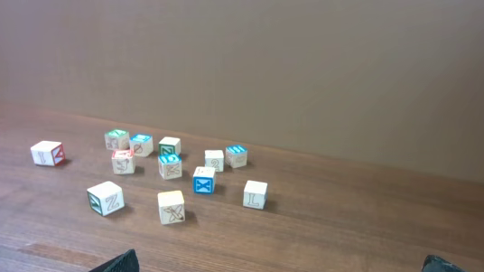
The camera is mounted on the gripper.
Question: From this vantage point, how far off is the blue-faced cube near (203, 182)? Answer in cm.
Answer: The blue-faced cube near (203, 182) sits about 44.4 cm away.

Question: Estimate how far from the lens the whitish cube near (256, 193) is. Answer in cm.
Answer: That's 41.9 cm.

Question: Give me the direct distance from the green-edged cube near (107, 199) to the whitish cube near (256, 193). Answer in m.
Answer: It's about 0.193 m.

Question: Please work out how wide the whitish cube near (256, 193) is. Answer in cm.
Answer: I'd say 3.3 cm.

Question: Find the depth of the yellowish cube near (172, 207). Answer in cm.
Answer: About 37.0 cm from the camera.

